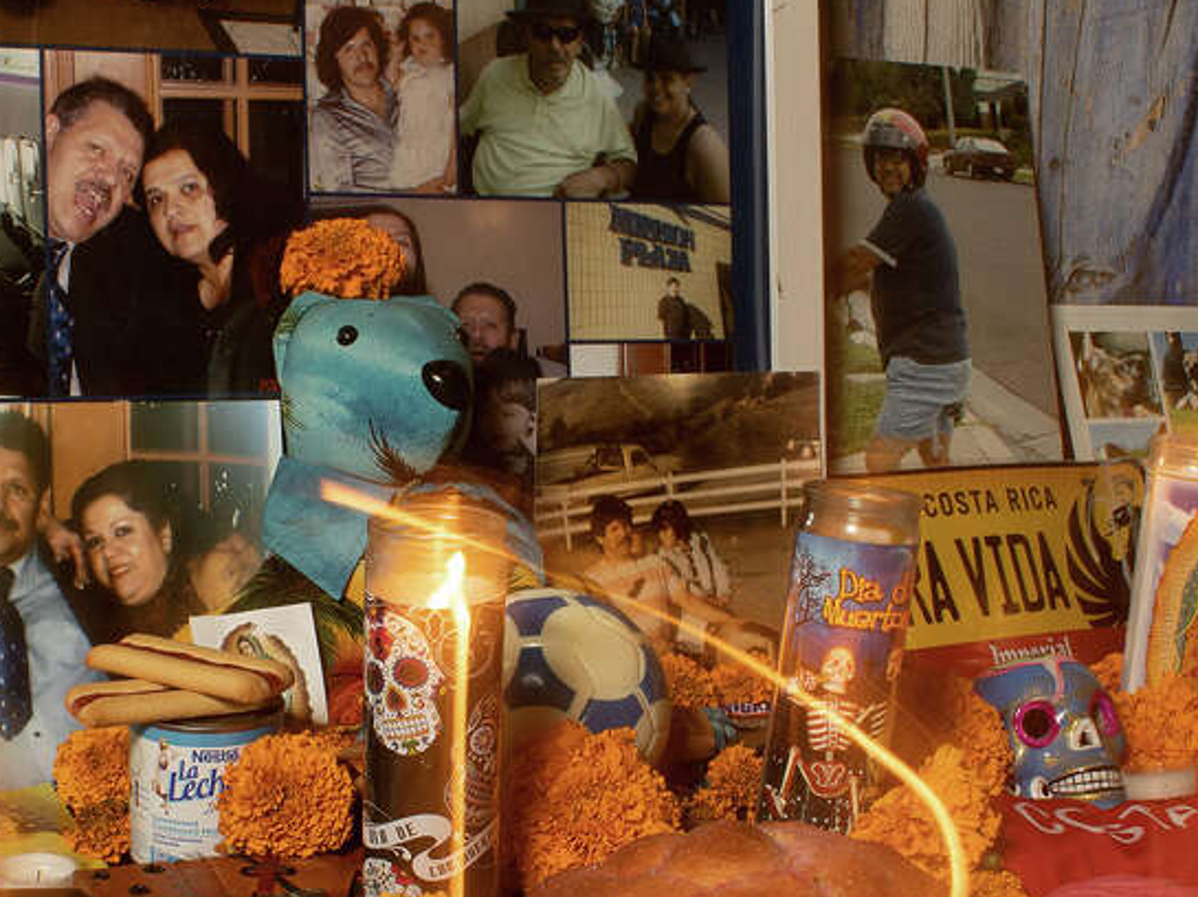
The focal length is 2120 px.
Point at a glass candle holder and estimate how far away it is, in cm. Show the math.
Pixel: (436, 698)
Endpoints: (436, 493), (436, 889)
Apparent size = 889 - 493 = 396 px
Actual size ≈ 17.8 cm
Distance = focal length * actual size / apparent size = 2120 * 17.8 / 396 = 95.3 cm
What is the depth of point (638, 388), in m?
1.30
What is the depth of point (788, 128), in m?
1.32
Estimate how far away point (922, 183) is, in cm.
145.6
